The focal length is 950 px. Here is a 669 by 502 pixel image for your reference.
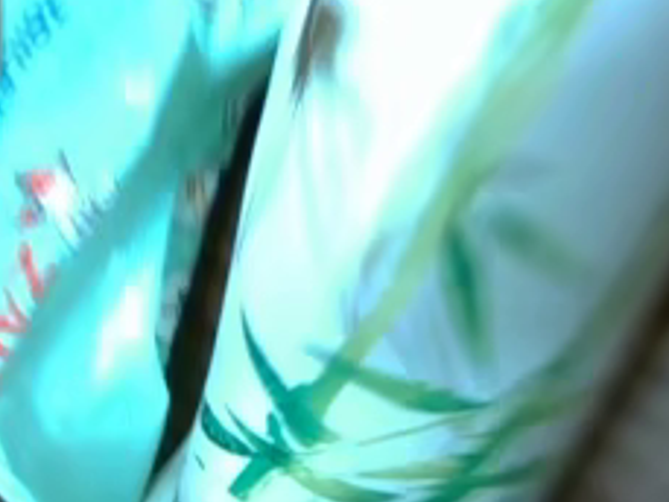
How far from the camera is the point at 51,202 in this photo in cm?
12.6

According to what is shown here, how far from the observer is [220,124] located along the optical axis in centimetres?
12.4

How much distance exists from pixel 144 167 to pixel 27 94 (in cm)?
2.4

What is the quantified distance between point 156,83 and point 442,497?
0.06m

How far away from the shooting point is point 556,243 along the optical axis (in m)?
0.09

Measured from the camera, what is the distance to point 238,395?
3.98 inches

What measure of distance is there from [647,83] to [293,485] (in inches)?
2.05

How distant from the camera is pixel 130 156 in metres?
0.12

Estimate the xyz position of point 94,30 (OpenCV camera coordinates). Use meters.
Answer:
(-0.033, -0.031, 0.128)

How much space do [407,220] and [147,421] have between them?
5.7 cm

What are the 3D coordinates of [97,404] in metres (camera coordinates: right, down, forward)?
(-0.033, 0.022, 0.130)

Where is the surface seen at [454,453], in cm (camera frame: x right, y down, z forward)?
(1.2, 2.1, 9.9)

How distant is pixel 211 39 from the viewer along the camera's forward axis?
0.396ft

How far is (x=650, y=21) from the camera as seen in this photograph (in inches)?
3.39

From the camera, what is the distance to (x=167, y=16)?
123mm

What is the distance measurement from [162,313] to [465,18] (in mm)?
60

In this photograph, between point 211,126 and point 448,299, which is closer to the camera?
point 448,299

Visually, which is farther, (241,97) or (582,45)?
(241,97)

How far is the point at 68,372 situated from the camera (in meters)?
0.13

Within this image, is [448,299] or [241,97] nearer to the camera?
[448,299]

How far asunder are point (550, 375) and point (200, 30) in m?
0.06
